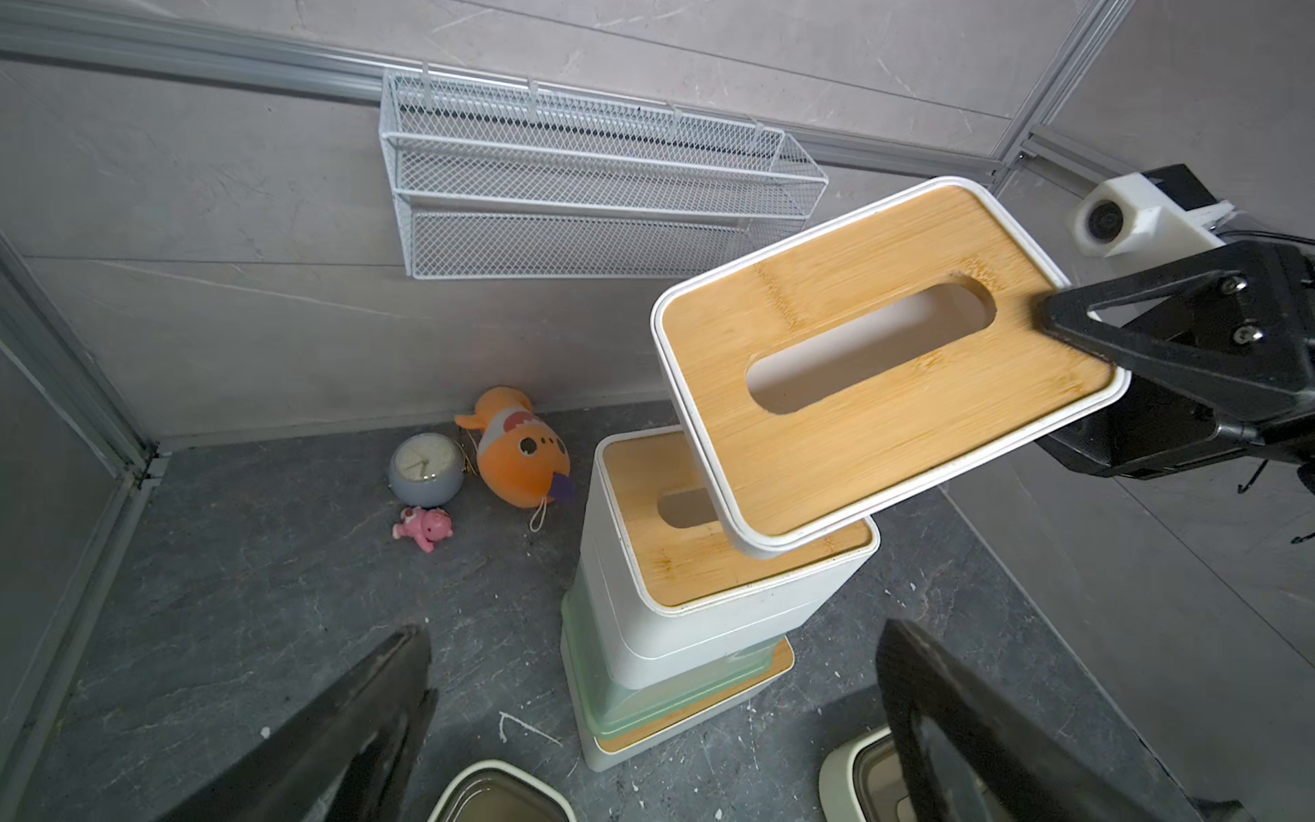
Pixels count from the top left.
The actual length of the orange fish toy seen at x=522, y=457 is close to 6.7 inches.
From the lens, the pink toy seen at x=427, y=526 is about 21.3 inches away.
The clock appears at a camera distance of 22.7 inches.
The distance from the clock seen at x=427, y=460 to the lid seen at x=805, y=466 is 20.6 inches.
